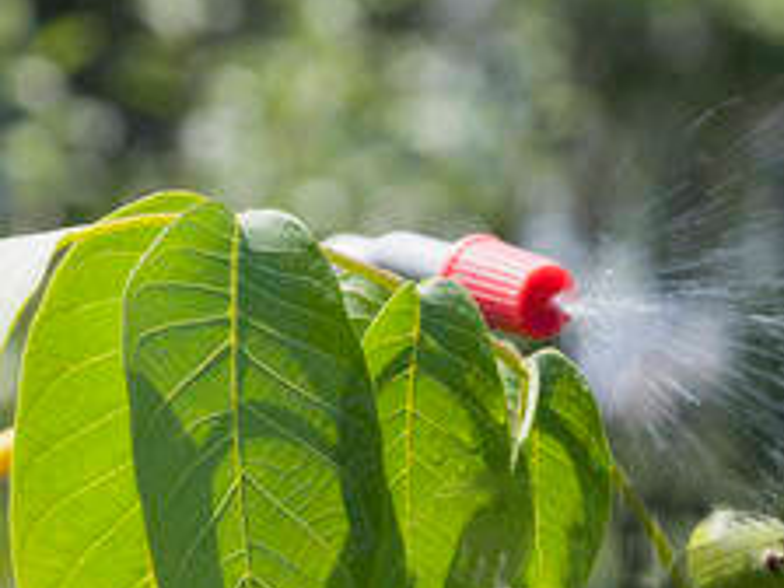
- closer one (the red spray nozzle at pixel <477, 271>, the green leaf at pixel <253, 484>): the green leaf
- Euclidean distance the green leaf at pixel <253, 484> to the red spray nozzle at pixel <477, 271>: 0.14 metres
